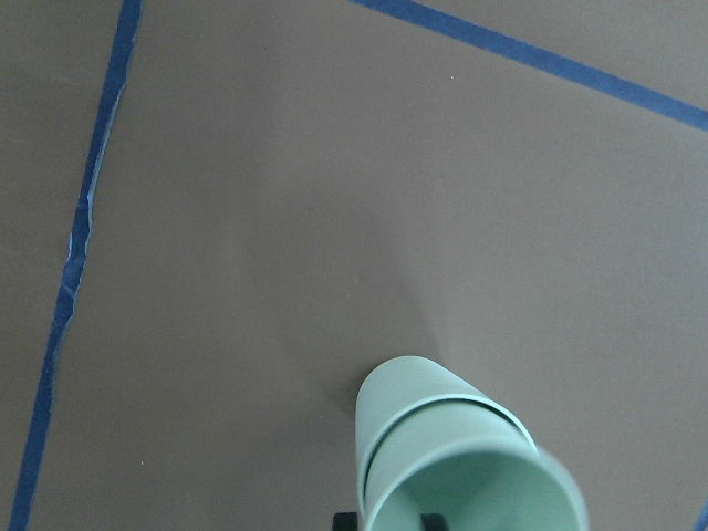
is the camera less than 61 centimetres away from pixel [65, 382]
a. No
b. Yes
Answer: b.
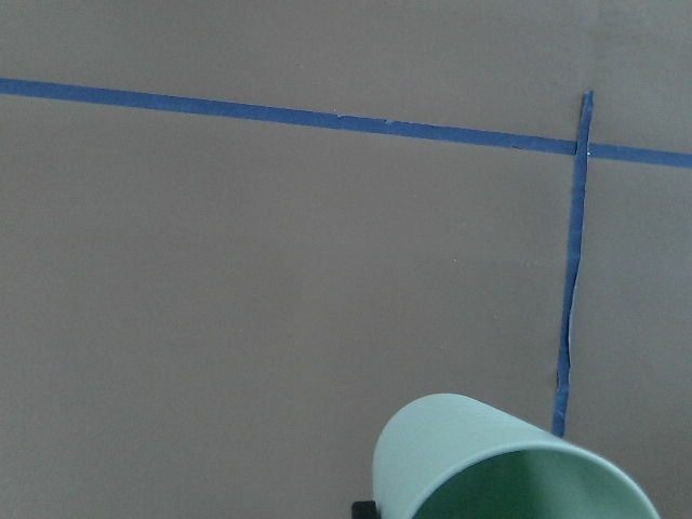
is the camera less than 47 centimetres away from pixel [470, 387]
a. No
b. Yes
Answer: b.
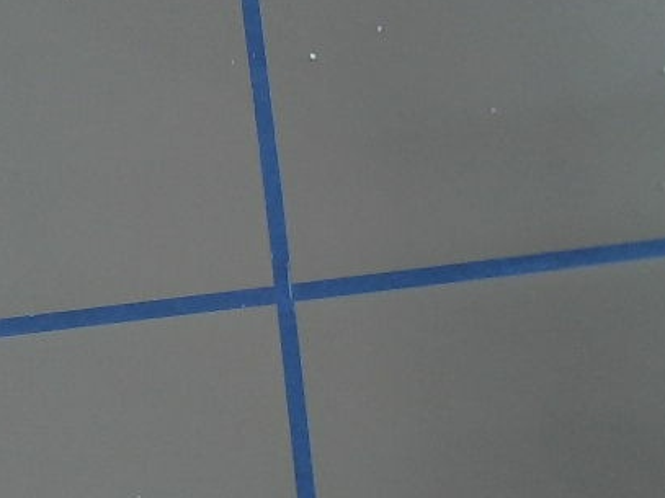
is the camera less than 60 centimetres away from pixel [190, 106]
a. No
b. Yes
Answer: b.
